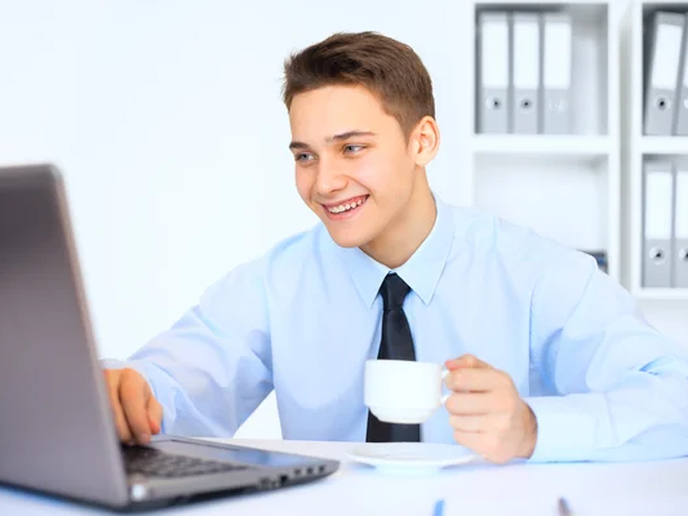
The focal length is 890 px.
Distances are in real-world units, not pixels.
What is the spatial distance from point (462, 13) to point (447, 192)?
596 mm

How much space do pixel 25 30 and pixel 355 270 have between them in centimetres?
207

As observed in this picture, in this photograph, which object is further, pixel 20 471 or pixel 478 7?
pixel 478 7

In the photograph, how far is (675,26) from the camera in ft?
8.47

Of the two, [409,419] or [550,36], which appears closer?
[409,419]

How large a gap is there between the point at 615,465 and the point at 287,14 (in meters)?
2.32

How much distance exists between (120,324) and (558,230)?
58.9 inches

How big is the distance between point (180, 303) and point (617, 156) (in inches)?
58.6

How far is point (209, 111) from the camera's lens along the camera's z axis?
3038 millimetres

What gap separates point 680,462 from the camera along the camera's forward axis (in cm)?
104

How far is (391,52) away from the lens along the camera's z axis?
1681 millimetres

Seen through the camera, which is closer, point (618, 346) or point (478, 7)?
point (618, 346)

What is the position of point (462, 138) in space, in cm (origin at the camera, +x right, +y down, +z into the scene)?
(36, -36, 272)

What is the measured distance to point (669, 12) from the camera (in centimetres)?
265

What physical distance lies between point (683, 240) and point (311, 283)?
1.42 m

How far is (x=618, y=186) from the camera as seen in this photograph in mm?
2621

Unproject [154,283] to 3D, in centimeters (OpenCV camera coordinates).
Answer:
(-65, 9, 303)

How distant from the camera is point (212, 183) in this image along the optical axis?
3.02 meters

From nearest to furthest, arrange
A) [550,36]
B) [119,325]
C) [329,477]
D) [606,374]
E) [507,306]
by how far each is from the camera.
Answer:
[329,477]
[606,374]
[507,306]
[550,36]
[119,325]

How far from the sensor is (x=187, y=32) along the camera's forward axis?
10.0ft

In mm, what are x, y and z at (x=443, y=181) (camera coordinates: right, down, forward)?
(324, -250, 2901)

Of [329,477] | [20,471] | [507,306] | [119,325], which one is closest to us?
[20,471]

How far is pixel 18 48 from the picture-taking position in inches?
123
